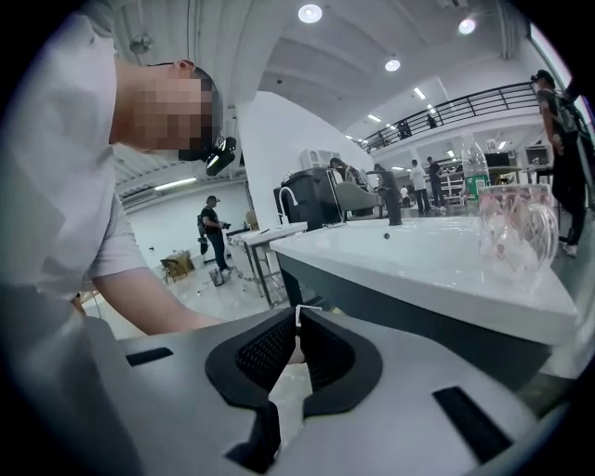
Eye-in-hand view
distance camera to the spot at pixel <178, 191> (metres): 3.38
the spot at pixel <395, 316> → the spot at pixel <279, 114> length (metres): 3.40
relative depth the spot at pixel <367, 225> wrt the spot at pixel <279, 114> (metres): -1.76
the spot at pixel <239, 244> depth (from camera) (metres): 1.73
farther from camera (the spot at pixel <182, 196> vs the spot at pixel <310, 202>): spot at pixel <182, 196>
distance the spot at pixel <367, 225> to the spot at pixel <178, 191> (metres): 5.02
